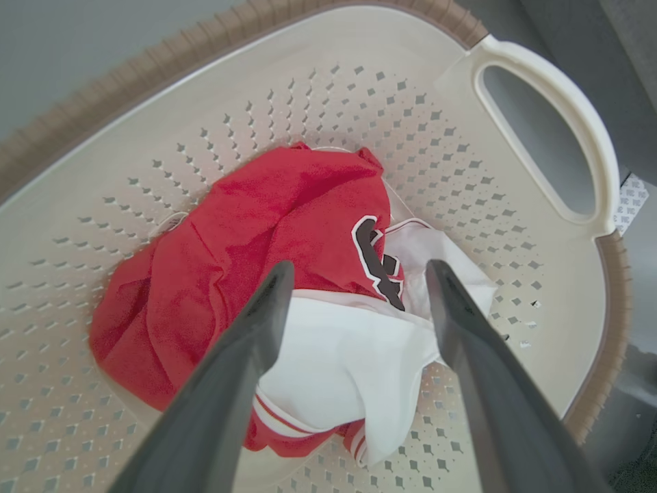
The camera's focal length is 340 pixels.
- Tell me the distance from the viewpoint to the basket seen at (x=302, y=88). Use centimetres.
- 15.7 centimetres
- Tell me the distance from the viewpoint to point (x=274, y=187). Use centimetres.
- 19.4 centimetres
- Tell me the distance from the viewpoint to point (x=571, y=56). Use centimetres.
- 25.4 centimetres
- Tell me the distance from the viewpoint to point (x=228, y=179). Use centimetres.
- 19.3 centimetres
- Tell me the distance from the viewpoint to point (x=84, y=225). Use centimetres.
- 13.9 centimetres
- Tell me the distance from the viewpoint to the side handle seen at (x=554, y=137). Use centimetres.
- 32.9 centimetres
